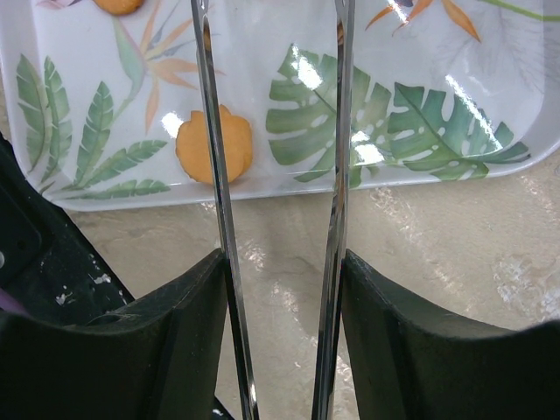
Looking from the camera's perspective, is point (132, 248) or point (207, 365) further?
point (132, 248)

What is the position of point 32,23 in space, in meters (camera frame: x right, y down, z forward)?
(-0.153, -0.116, 0.205)

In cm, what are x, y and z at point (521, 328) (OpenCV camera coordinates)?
(13.0, 6.3, 18.9)

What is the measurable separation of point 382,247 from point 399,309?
11.5 cm

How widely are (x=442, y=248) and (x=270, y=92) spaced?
12.9cm

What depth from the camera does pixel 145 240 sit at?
21.3 centimetres

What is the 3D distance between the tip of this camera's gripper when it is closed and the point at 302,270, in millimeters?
56

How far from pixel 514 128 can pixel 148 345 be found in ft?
0.65

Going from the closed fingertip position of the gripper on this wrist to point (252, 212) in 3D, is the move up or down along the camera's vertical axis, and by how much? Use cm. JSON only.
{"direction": "up", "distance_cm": 2.0}

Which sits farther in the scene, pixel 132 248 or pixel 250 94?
pixel 132 248

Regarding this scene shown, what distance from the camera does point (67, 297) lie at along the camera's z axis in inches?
8.65

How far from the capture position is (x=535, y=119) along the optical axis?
0.18 metres

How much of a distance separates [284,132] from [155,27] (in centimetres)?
9.6

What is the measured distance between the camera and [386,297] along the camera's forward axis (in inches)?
3.61

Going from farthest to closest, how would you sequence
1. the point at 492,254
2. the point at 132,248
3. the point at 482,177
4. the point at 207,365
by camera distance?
the point at 132,248
the point at 492,254
the point at 482,177
the point at 207,365

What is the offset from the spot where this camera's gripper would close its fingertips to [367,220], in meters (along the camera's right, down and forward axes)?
(0.047, -0.015, 0.045)

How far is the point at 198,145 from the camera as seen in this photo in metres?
0.18

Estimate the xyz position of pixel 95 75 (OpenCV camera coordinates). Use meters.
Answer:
(-0.114, -0.083, 0.203)

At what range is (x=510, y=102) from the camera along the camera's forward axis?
177mm

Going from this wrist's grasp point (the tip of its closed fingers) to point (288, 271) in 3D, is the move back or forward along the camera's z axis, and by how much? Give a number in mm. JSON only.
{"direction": "forward", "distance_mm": 54}

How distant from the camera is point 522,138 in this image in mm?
177

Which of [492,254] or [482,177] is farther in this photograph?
[492,254]

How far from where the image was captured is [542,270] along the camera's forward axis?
0.607 feet

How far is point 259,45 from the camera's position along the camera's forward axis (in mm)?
189

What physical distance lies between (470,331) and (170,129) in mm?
186

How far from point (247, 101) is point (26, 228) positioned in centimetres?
15.9

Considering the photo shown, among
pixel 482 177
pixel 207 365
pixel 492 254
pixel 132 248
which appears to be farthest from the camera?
pixel 132 248
